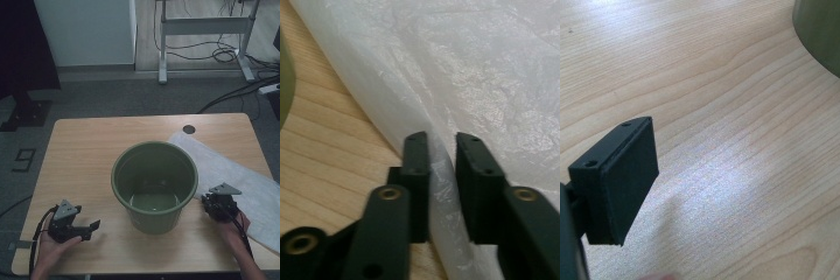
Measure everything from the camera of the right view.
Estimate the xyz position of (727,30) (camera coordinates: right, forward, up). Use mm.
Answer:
(22, 197, 86)

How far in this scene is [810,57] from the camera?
18.1cm

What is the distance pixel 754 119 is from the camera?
0.153 meters

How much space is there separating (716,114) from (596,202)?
0.096m

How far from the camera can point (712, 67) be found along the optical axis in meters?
0.177

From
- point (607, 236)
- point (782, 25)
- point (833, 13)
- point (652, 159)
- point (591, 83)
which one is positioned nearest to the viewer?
point (607, 236)

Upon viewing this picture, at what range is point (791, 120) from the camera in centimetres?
15.2

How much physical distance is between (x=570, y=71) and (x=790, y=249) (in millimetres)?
170

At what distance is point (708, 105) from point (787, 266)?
0.099m

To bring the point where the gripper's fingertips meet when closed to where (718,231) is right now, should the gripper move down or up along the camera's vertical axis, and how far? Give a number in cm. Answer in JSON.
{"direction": "down", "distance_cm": 4.9}

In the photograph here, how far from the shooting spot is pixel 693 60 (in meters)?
0.181

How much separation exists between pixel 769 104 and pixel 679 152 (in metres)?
0.065

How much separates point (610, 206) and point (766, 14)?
0.657ft

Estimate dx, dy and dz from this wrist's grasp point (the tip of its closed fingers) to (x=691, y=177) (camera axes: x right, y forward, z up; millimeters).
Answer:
(-25, 30, -25)

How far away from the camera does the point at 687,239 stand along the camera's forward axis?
0.120m

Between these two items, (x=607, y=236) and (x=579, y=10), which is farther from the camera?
(x=579, y=10)

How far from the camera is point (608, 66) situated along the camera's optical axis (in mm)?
179

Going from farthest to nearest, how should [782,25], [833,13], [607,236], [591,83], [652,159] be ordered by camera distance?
1. [782,25]
2. [591,83]
3. [833,13]
4. [652,159]
5. [607,236]

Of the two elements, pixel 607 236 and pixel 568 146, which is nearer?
pixel 607 236

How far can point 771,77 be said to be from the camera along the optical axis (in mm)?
171

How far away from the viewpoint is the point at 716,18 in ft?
0.674

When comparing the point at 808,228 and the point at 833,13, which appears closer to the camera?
the point at 808,228

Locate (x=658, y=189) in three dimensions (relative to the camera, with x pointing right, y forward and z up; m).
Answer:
(-0.020, 0.134, -0.025)

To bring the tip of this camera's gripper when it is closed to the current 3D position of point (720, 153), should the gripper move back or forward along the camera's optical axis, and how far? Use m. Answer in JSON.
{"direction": "forward", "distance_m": 0.037}

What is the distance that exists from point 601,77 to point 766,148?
114 mm

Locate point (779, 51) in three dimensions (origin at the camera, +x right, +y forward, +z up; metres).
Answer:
(0.060, 0.184, 0.067)

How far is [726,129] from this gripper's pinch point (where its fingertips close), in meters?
0.045
